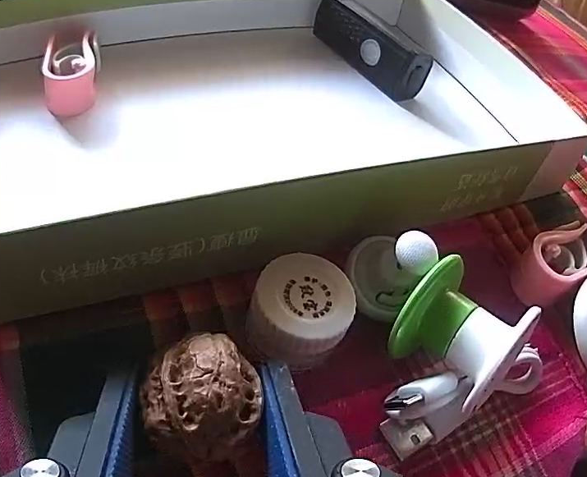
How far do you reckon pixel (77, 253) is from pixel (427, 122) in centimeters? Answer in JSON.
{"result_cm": 16.9}
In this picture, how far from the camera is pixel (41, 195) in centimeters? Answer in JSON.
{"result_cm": 15.3}
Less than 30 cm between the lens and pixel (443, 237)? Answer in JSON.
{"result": true}
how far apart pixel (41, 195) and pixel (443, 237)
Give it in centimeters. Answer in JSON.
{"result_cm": 14.1}
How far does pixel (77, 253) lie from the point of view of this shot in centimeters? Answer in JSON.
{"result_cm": 11.3}
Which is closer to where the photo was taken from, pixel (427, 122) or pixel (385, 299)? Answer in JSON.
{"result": "pixel (385, 299)"}
